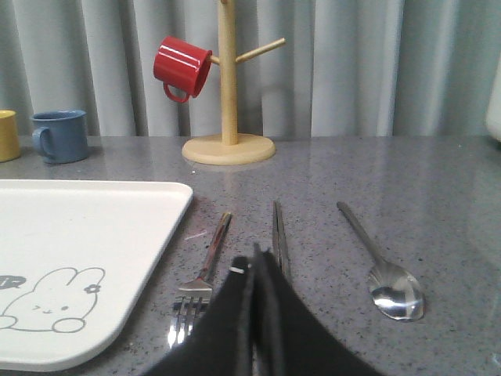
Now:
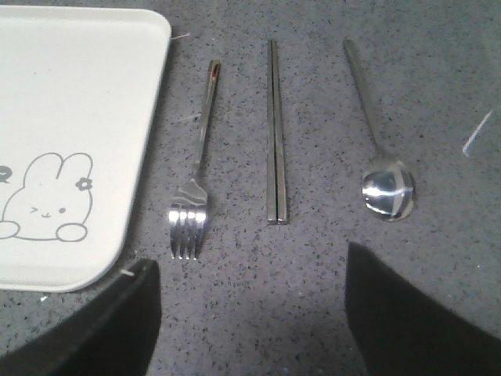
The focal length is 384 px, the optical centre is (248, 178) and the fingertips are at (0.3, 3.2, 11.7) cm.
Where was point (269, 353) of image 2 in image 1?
out of view
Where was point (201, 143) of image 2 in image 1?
[210, 256]
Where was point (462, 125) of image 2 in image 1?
[457, 252]
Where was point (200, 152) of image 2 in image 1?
[209, 262]
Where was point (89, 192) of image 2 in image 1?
[96, 294]
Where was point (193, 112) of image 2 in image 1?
[205, 243]
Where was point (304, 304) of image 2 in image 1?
out of view
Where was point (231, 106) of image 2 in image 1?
[239, 239]
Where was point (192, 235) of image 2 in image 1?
[194, 323]
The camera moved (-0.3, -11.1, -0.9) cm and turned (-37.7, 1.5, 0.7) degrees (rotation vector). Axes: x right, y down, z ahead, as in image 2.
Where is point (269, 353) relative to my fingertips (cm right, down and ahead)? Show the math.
In image 1: out of view, so can't triangulate
Depth by eye ≈ 22.1 cm
Right of the camera ≈ 1.2 cm
Down from the camera ≈ 9.9 cm
Offset = (right, down, depth) − fingertips = (1.2, 9.9, 22.1) − (0.3, 3.2, 11.7) = (0.9, 6.7, 10.4) cm
Would the fingertips close on that exact spot? no
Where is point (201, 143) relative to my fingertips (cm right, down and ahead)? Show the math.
In image 1: (210, 256)
Lens distortion: small
Without the rotation = (210, 256) rotated by (37.7, -1.5, -0.7) degrees = (195, -11)
Shift in y = -11 − 143 = -154 px
Pixels from centre = -11 − 178 = -189 px
Depth = (focal length × move down − pixels from centre × move ahead) ÷ shift = (384 × (-11.1) − (-189) × (-0.9)) ÷ (-154) = (-4262.4 − 170.1) ÷ (-154) = -4432.5 ÷ (-154) = 28.8 cm
Right of the camera = (x − centre x) × depth ÷ focal length = (201 − 248) × 28.8 ÷ 384 = -3.5 cm
Down from the camera = (y − centre y) × depth ÷ focal length = (143 − 178) × 28.8 ÷ 384 = -2.6 cm
Offset = (right, down, depth) − fingertips = (-3.5, -2.6, 28.8) − (0.3, 3.2, 11.7) = (-3.8, -5.8, 17.1) cm
Would the fingertips close on that exact spot? no
